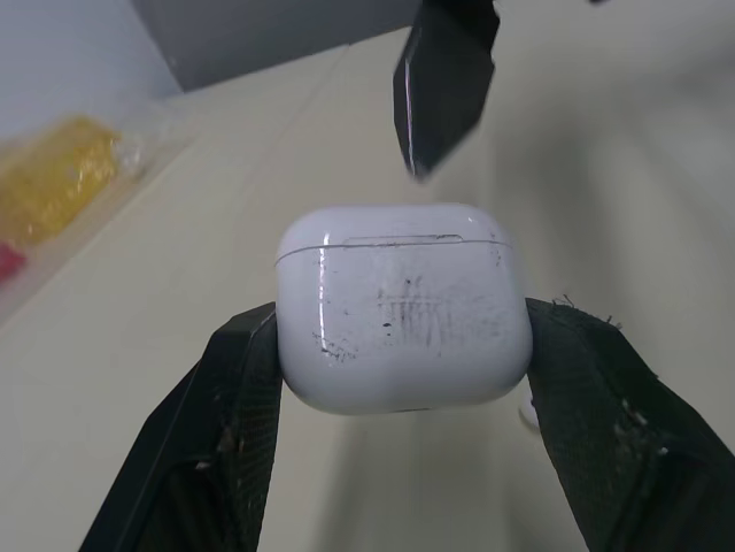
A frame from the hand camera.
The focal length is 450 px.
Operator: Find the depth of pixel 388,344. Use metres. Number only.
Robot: 0.082
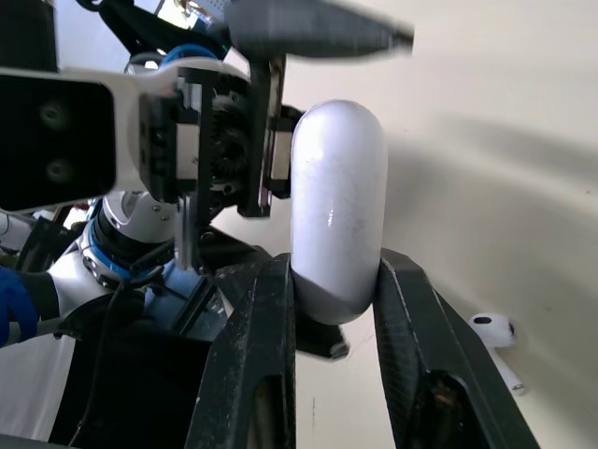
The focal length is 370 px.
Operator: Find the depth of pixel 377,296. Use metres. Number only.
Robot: 0.085
